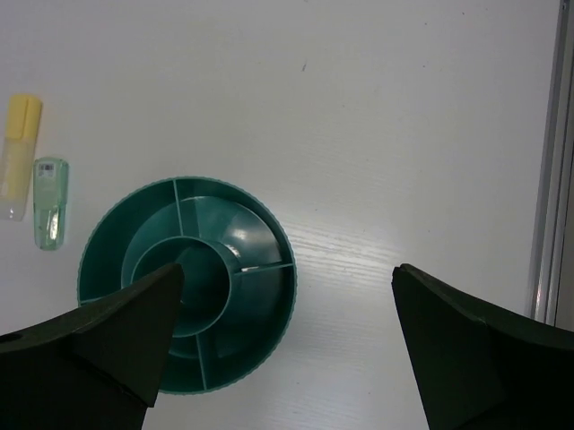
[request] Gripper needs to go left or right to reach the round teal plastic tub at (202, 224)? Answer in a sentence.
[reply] The lateral correction needed for the round teal plastic tub at (202, 224) is to the left.
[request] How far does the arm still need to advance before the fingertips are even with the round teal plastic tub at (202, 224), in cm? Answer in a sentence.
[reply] The approach-axis offset between the TCP and the round teal plastic tub at (202, 224) is 11.0 centimeters.
